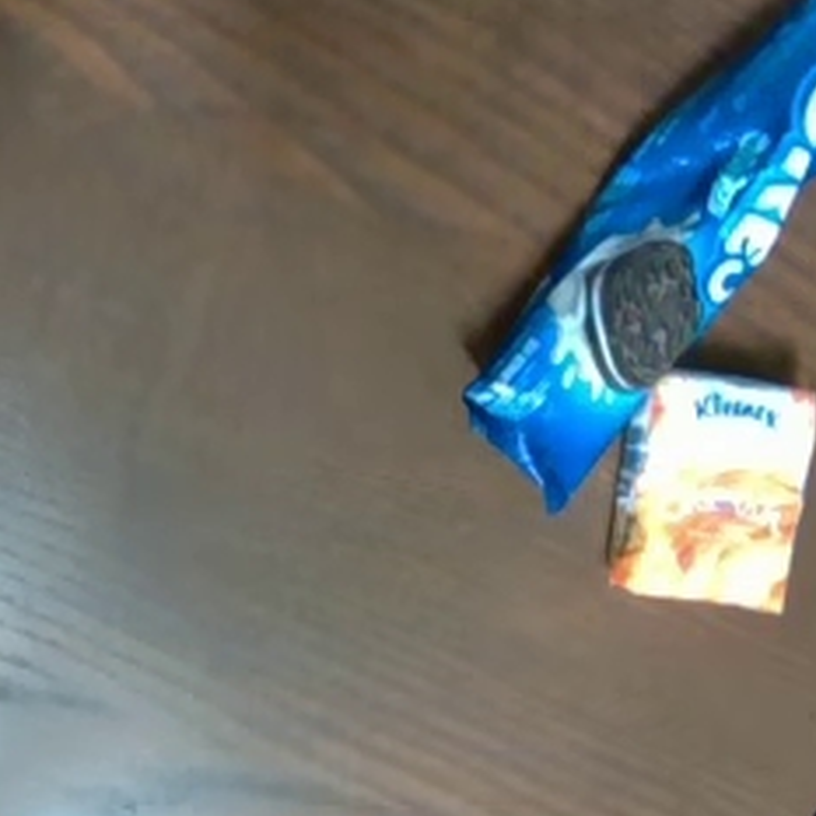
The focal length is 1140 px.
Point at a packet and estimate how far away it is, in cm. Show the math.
Position in the image: (814, 106)
Edge pixels: (627, 157), (752, 275)
Size in pixels = √((752 − 627)² + (275 − 157)²) = 172 px
Actual size ≈ 5.4 cm
Distance from the camera = focal length × actual size / size in pixels = 1140 × 5.4 / 172 = 35.8 cm
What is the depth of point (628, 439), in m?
0.371
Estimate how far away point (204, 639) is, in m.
0.375
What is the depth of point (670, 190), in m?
0.356
